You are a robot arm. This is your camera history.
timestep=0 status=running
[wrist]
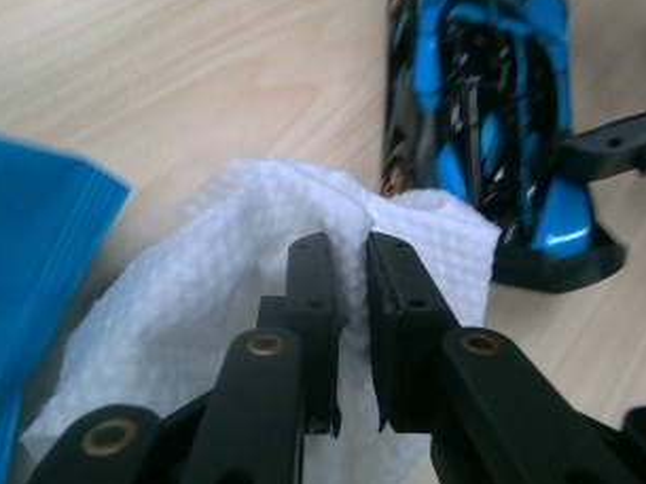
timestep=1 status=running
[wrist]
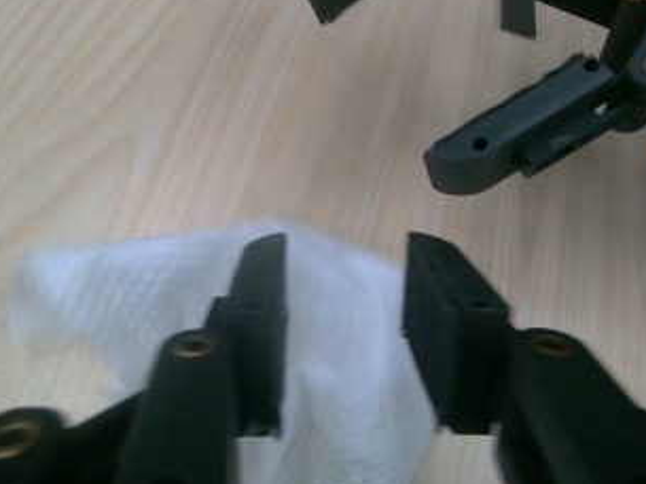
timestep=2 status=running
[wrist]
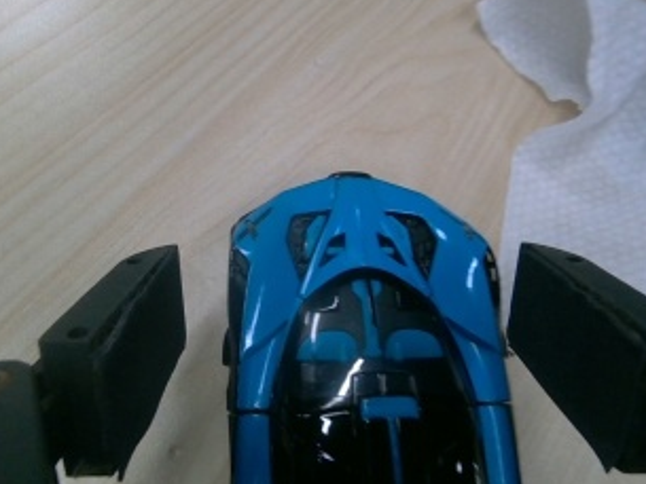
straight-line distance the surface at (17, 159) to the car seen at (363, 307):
112 millimeters
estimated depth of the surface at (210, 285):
129 millimeters
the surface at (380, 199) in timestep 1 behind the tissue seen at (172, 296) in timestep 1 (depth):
42 millimeters
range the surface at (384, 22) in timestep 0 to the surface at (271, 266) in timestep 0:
138 millimeters
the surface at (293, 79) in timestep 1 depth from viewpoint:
211 millimeters
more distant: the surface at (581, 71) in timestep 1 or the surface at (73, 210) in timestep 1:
the surface at (73, 210) in timestep 1
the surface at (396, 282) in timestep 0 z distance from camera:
73 millimeters
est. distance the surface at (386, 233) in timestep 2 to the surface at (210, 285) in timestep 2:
51 millimeters
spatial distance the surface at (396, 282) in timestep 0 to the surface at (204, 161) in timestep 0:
97 millimeters
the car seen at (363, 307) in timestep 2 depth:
109 millimeters
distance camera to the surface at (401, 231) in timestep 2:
120 millimeters
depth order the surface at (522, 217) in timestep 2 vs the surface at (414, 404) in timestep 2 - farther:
the surface at (522, 217) in timestep 2
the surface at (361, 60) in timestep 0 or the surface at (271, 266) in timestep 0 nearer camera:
the surface at (271, 266) in timestep 0
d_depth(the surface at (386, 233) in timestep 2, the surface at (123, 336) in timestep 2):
51 millimeters
